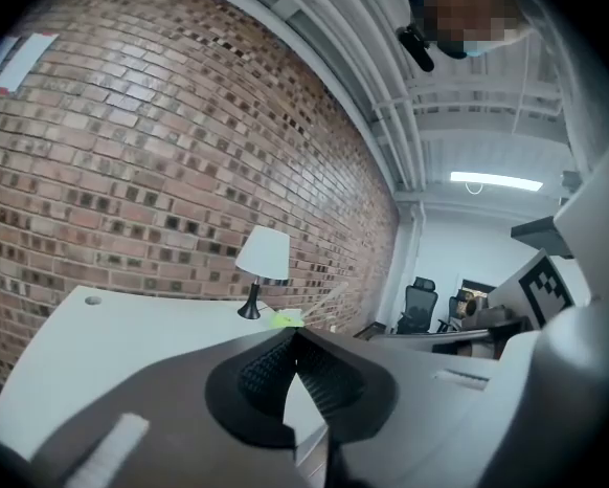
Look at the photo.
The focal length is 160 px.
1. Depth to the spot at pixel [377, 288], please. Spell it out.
Two hundred fifty-two centimetres
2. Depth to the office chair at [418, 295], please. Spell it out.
One hundred ninety-one centimetres
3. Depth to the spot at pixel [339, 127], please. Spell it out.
One hundred twelve centimetres
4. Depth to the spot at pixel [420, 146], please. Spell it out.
One hundred forty-three centimetres
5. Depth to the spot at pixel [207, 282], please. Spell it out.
Fifty-eight centimetres
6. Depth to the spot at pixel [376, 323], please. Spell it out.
Two hundred eighty-four centimetres
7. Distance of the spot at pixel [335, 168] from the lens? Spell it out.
One hundred fourteen centimetres
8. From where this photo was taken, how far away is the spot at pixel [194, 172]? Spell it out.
Forty-nine centimetres
